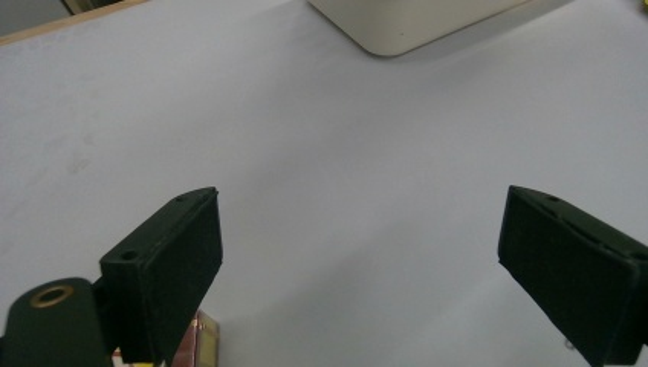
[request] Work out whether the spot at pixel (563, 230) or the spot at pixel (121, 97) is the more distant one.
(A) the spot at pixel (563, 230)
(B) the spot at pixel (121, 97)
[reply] B
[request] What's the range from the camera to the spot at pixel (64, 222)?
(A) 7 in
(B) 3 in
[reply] A
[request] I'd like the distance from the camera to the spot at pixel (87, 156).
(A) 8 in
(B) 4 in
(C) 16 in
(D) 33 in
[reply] A
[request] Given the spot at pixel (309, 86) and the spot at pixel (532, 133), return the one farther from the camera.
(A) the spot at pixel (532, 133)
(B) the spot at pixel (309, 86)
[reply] B
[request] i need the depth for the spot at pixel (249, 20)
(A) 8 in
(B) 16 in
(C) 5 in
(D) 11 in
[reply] D
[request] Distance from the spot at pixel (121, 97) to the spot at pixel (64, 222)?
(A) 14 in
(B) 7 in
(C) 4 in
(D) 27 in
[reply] C
